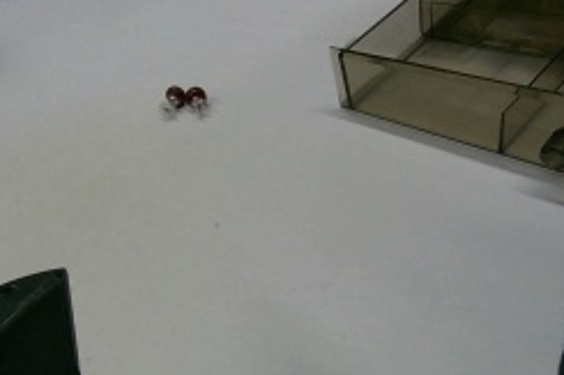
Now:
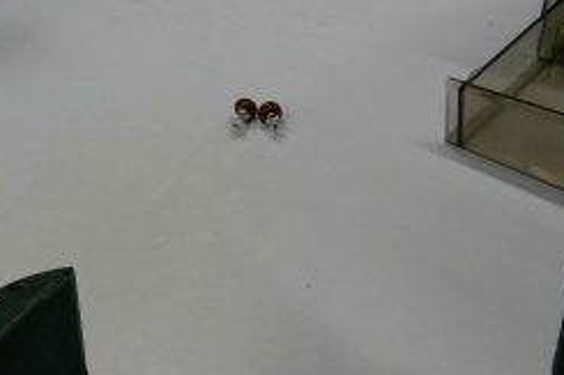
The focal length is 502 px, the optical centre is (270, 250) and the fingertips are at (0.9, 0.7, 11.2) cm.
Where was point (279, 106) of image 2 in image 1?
[203, 90]
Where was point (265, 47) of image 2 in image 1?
[198, 47]
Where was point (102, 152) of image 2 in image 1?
[53, 144]
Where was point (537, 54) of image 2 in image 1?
[420, 30]
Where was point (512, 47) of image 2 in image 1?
[388, 18]
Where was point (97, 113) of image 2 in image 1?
[50, 114]
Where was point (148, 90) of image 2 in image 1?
[94, 91]
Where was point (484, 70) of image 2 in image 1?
[362, 38]
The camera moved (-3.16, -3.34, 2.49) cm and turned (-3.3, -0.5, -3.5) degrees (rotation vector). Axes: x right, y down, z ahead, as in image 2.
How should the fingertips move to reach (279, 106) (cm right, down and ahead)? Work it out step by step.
Match in image 1: (203, 90)
Lens distortion: small
Without the rotation = (203, 90) rotated by (3.3, 0.5, 3.5) degrees = (217, 54)
Disparity in x = 217 - 279 = -62 px
Pixels from centre = 217 - 270 = -53 px
Depth = (focal length × move right - pixels from centre × move ahead) / disparity = (502 × (-3.16) - (-53) × 2.49) / (-62) = (-1586.32 - (-131.97)) / (-62) = -1454.35 / (-62) = 23.5 cm
Right of the camera = (x - centre x) × depth / focal length = (279 - 270) × 23.5 / 502 = 0.4 cm
Down from the camera = (y - centre y) × depth / focal length = (106 - 250) × 23.5 / 502 = -6.7 cm
From the fingertips = (right, down, depth) - fingertips = (0.4, -6.7, 23.5) - (0.9, 0.7, 11.2) = (-0.5, -7.4, 12.3) cm
Between the fingers? no
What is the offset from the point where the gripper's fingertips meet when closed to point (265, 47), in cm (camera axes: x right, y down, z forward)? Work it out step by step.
Match in image 1: (198, 47)
Lens distortion: small
Without the rotation = (198, 47) rotated by (3.3, 0.5, 3.5) degrees = (214, 9)
Disparity in x = 214 - 265 = -51 px
Pixels from centre = 214 - 270 = -56 px
Depth = (focal length × move right - pixels from centre × move ahead) / disparity = (502 × (-3.16) - (-56) × 2.49) / (-51) = (-1586.32 - (-139.44)) / (-51) = -1446.88 / (-51) = 28.4 cm
Right of the camera = (x - centre x) × depth / focal length = (265 - 270) × 28.4 / 502 = -0.3 cm
Down from the camera = (y - centre y) × depth / focal length = (47 - 250) × 28.4 / 502 = -11.5 cm
From the fingertips = (right, down, depth) - fingertips = (-0.3, -11.5, 28.4) - (0.9, 0.7, 11.2) = (-1.2, -12.2, 17.2) cm
Between the fingers? no
